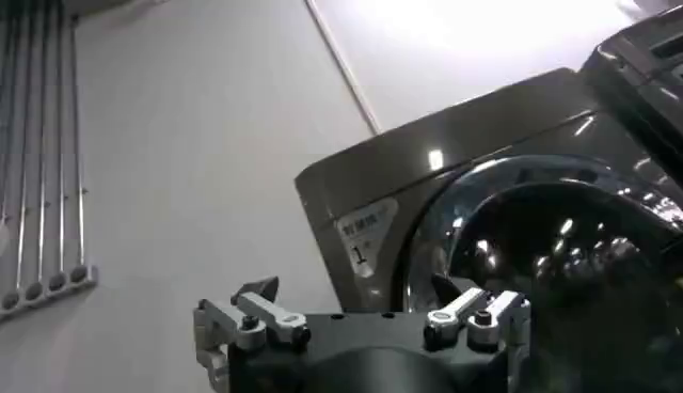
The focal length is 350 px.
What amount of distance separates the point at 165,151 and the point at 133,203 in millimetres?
288

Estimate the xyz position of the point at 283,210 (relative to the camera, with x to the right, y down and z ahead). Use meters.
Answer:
(-0.237, 0.059, 1.497)

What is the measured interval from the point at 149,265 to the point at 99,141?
762 mm

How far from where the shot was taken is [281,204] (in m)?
1.511

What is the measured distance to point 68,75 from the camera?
1.969 metres

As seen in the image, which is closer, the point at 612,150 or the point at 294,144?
the point at 612,150

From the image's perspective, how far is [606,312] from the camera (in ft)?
1.884

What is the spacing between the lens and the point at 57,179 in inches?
64.33

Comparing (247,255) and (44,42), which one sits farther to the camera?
(44,42)

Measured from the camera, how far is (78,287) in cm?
136.3

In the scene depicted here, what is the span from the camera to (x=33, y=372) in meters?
1.253

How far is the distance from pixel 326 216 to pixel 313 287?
2.437 ft

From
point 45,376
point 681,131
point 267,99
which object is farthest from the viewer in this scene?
point 267,99

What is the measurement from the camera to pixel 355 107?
1716 mm

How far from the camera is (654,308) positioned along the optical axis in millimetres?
561

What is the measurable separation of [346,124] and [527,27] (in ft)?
3.651

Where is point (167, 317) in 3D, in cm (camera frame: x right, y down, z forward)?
(-64.5, 45.2, 131.1)

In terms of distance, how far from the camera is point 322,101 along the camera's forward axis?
1.749 meters

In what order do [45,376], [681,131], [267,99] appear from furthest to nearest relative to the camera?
[267,99], [45,376], [681,131]

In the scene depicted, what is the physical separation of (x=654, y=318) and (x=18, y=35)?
3142mm

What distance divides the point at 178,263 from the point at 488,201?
122.5cm

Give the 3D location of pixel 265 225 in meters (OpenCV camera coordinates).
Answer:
(-0.309, 0.121, 1.470)

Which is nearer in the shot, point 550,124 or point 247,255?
point 550,124
